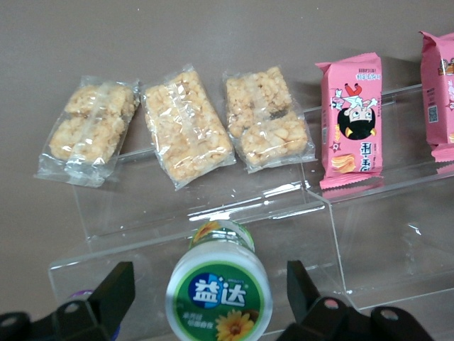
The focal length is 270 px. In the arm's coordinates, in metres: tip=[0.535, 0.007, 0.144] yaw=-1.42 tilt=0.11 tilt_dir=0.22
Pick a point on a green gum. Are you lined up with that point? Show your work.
Green gum: at (218, 293)
Spot straight below the gripper: (212, 264)
Error right in the picture ≈ 0.004 m
Error up in the picture ≈ -0.006 m
Picture right, in the arm's axes = (cos(yaw), sin(yaw)) = (cos(-1.42), sin(-1.42)) = (0.150, -0.989)
Picture up, in the arm's axes = (-sin(yaw), cos(yaw)) = (0.989, 0.150)
Move = error right × picture right + error up × picture up = 0.004 × (0.150, -0.989) + (-0.006) × (0.989, 0.150) = (-0.005, -0.005) m
New position = tip + move = (0.535, 0.007) + (-0.005, -0.005) = (0.530, 0.002) m
Length of the move = √((-0.005)² + (-0.005)²) = 0.007 m
Lined up (within 0.02 m)? 0.007 < 0.02, so yes
